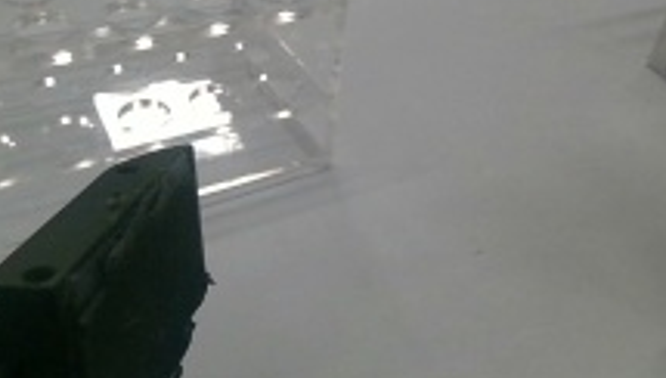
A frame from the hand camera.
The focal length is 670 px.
I want to know how far the spot at pixel column 218, row 230 is from the camera. -> 237 millimetres
I want to know how far the spot at pixel column 456, row 221 is from the camera. -> 248 millimetres
I want to know how far the spot at pixel column 280, row 128 is from the camera. -> 248 millimetres
I want to know how far the spot at pixel column 621, row 370 is from the camera. -> 203 millimetres
I want to know how far the spot at pixel column 503, row 283 is from the camera. -> 227 millimetres
I want to know how far the spot at pixel column 91, row 168 is from the camera. -> 222 millimetres
distance from camera to the spot at pixel column 658, row 153? -> 287 millimetres
